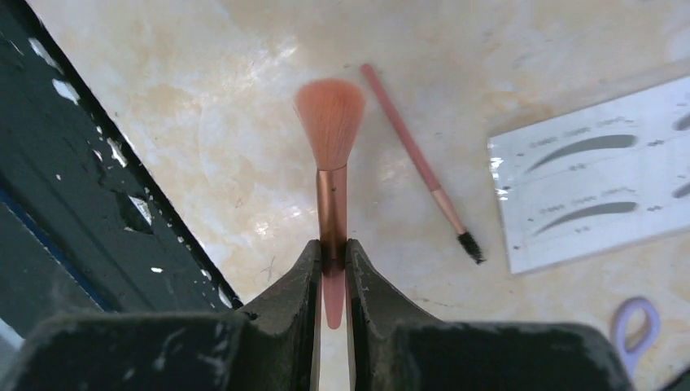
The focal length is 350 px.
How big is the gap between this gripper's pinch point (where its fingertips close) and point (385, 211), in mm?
42

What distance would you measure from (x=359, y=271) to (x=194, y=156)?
4.25 inches

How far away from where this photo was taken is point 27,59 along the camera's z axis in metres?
0.148

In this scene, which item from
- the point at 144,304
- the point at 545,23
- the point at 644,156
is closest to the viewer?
the point at 545,23

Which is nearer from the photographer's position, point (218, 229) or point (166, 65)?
point (166, 65)

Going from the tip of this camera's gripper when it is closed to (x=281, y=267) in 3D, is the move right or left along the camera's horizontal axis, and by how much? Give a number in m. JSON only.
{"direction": "left", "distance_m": 0.031}

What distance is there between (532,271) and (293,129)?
0.496ft

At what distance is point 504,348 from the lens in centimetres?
3.2

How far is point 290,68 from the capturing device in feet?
0.503

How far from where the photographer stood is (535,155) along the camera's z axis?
168mm

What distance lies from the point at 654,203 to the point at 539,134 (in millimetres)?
76

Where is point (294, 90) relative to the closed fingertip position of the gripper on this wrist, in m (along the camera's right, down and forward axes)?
(-0.019, -0.068, 0.008)

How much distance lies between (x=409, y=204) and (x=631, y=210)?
0.380 feet

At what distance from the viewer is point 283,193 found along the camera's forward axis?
0.577ft

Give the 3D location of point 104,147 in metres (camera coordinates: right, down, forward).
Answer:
(-0.113, -0.023, 0.163)

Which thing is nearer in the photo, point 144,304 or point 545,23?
point 545,23

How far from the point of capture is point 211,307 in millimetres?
199

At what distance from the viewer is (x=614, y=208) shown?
18.0 cm

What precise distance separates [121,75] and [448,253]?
180 millimetres

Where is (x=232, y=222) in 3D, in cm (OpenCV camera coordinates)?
(-5.8, 1.3, 18.1)

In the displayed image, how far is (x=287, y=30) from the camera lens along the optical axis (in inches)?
5.81

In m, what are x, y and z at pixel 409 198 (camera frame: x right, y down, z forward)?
(0.032, 0.000, 0.178)

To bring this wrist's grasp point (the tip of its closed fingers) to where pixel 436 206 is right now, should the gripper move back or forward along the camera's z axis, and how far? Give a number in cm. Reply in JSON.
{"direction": "forward", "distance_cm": 3.0}

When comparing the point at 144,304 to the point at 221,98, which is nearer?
the point at 221,98

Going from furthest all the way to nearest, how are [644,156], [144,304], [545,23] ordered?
[144,304] > [644,156] > [545,23]

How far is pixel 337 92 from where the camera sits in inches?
4.35
